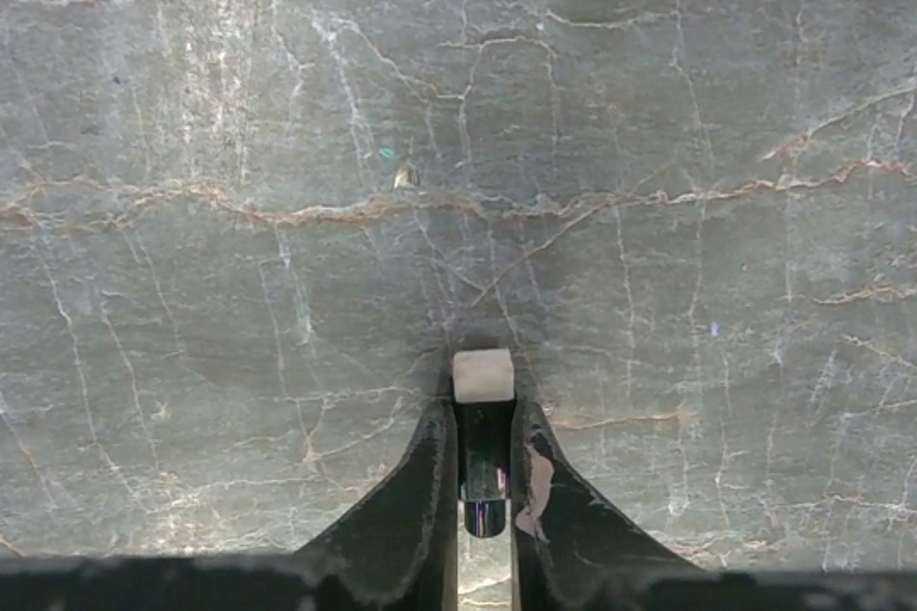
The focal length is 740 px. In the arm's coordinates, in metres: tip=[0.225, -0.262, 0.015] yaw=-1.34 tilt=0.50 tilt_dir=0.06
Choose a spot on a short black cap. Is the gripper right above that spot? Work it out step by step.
Short black cap: pixel (485, 472)
Spot straight below the gripper: (484, 410)
Offset right in the picture ≈ -0.004 m
Offset up in the picture ≈ 0.015 m, after correcting for the viewing angle (in raw pixels, the point is below the landing spot)
Picture right, in the arm's axes = (cos(yaw), sin(yaw)) = (cos(-1.34), sin(-1.34)) = (0.229, -0.973)
Picture up, in the arm's axes = (-sin(yaw), cos(yaw)) = (0.973, 0.229)
Move = offset right * picture right + offset up * picture up = -0.004 * (0.229, -0.973) + 0.015 * (0.973, 0.229) = (0.014, 0.007) m
New position = tip + move = (0.225, -0.262) + (0.014, 0.007) = (0.239, -0.255) m
Length of the move = sqrt(0.014^2 + 0.007^2) = 0.016 m
Lined up (within 0.02 m)? 0.016 < 0.02, so yes
